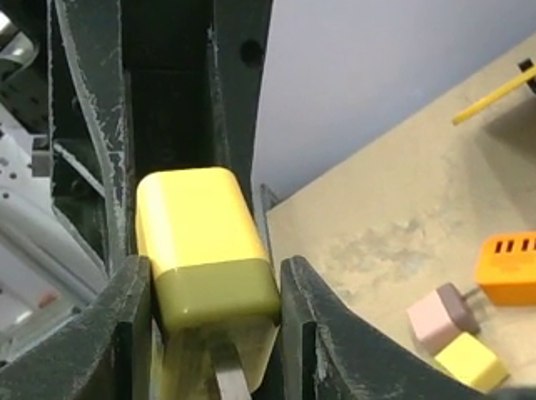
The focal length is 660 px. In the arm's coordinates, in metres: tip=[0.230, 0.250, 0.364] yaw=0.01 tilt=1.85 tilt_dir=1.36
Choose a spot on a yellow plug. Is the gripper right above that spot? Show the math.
Yellow plug: pixel (216, 287)
Spot straight below the gripper: (219, 266)
Offset right in the image ≈ 0.002 m
Offset up in the image ≈ -0.013 m
Image right, in the arm's axes = (cos(yaw), sin(yaw)) = (cos(0.01), sin(0.01)) = (1.000, 0.010)
Image up, in the arm's axes = (-sin(yaw), cos(yaw)) = (-0.010, 1.000)
Move = offset right · image right + offset up · image up = 0.002 · (1.000, 0.010) + (-0.013) · (-0.010, 1.000) = (0.002, -0.013) m
Target = tip + move = (0.230, 0.250) + (0.002, -0.013) = (0.232, 0.237) m
Distance to move = √(0.002² + (-0.013)²) = 0.013 m
Lined up (within 0.02 m)? 0.013 < 0.02, so yes
